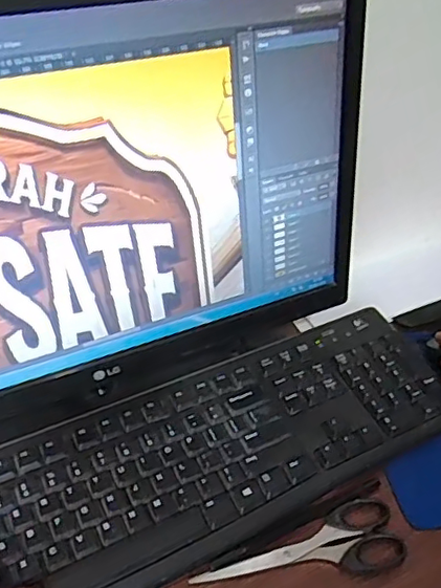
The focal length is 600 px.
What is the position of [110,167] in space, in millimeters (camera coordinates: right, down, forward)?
(-67, -78, 390)

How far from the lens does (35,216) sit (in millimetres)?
388

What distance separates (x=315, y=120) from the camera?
0.433m

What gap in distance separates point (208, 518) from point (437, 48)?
55.5cm

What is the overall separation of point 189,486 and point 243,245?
187mm

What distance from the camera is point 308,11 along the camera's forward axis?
38.9 centimetres

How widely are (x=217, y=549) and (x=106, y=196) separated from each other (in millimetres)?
255

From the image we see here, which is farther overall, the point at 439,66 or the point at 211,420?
the point at 439,66

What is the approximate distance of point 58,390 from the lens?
0.547 meters

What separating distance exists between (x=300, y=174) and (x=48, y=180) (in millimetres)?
177

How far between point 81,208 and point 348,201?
0.204m

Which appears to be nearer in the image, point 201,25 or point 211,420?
point 201,25

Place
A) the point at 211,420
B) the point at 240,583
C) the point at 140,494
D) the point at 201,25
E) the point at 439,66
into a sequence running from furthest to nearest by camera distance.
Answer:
the point at 439,66
the point at 211,420
the point at 140,494
the point at 240,583
the point at 201,25

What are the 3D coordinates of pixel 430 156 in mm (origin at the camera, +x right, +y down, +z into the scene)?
(252, -165, 713)

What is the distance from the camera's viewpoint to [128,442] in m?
0.480

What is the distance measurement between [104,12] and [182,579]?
0.360 metres

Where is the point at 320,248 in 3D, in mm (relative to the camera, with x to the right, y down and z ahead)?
(84, -37, 499)

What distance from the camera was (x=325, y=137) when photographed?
44.3 cm

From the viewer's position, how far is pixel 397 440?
1.584ft

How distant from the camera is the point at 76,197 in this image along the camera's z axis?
392 millimetres

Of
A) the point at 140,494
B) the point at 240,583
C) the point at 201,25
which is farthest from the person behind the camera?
the point at 140,494

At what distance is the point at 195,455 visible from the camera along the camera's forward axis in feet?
1.544
